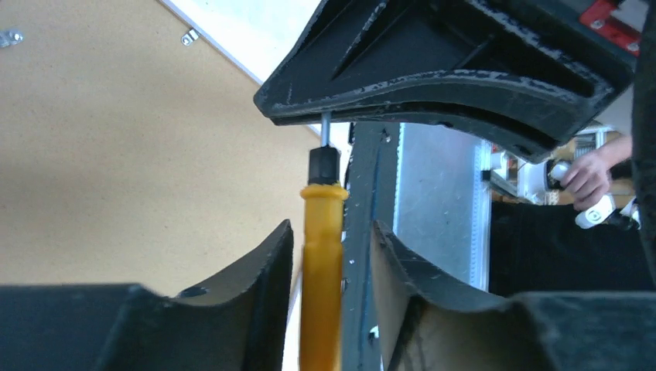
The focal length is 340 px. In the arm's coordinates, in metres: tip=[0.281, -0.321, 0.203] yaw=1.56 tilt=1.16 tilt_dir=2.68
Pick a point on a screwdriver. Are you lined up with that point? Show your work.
Screwdriver: at (324, 195)
Going straight down, the gripper lands at: (178, 224)
Offset right in the image ≈ -0.019 m (as if seen from straight overhead; perspective puts the point's pixel right of the landing spot)
Offset up in the image ≈ 0.013 m
Image right, in the arm's axes = (cos(yaw), sin(yaw)) = (cos(1.56), sin(1.56)) = (0.011, 1.000)
Image up, in the arm's axes = (-sin(yaw), cos(yaw)) = (-1.000, 0.011)
Move = offset right × image right + offset up × image up = -0.019 × (0.011, 1.000) + 0.013 × (-1.000, 0.011) = (-0.013, -0.019) m
New position = tip + move = (0.281, -0.321) + (-0.013, -0.019) = (0.268, -0.340) m
Distance to move = √((-0.013)² + (-0.019)²) = 0.023 m
Lined up (within 0.02 m)? 0.023 ≥ 0.02, so no
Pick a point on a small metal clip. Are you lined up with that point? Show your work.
Small metal clip: at (189, 36)
Going straight down, the gripper lands at: (178, 224)
Offset right in the image ≈ -0.002 m
Offset up in the image ≈ 0.160 m
Image right, in the arm's axes = (cos(yaw), sin(yaw)) = (cos(1.56), sin(1.56)) = (0.011, 1.000)
Image up, in the arm's axes = (-sin(yaw), cos(yaw)) = (-1.000, 0.011)
Move = offset right × image right + offset up × image up = -0.002 × (0.011, 1.000) + 0.160 × (-1.000, 0.011) = (-0.160, 0.000) m
New position = tip + move = (0.281, -0.321) + (-0.160, 0.000) = (0.121, -0.321) m
Distance to move = √((-0.160)² + 0.000²) = 0.160 m
Lined up (within 0.02 m)? 0.160 ≥ 0.02, so no
